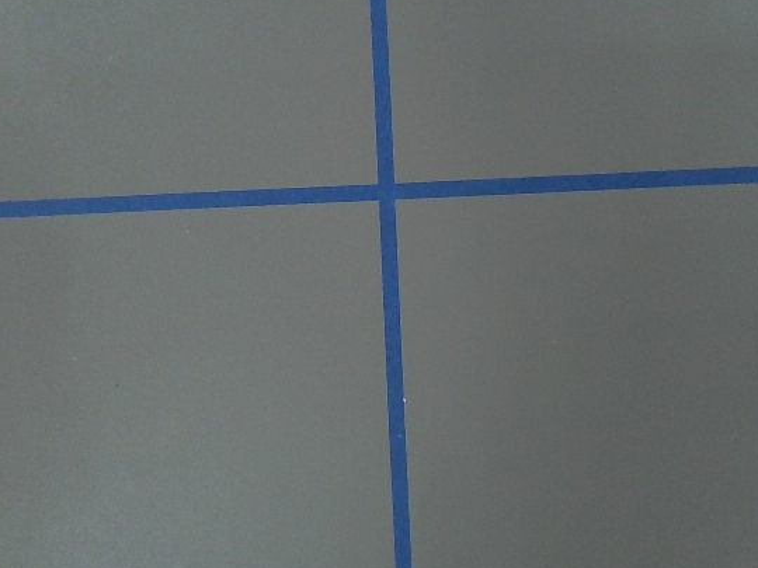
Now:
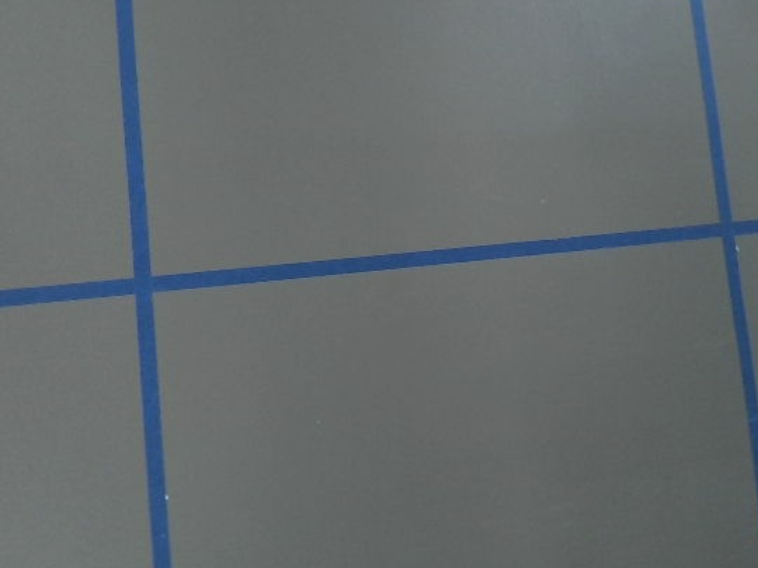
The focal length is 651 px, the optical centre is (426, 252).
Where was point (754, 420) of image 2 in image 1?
out of view
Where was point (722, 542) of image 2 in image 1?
out of view
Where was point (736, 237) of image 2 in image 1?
out of view
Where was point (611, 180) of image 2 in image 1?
out of view
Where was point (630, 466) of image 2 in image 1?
out of view
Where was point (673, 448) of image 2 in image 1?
out of view
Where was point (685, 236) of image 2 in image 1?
out of view
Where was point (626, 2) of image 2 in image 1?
out of view
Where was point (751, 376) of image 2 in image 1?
out of view
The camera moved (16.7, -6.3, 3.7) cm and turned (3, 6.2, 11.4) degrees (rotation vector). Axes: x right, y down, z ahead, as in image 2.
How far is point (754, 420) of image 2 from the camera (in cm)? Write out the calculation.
In image 1: out of view, so can't triangulate
Estimated depth ≈ 39.7 cm
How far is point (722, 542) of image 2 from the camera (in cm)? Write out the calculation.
In image 1: out of view, so can't triangulate
Estimated depth ≈ 39.3 cm
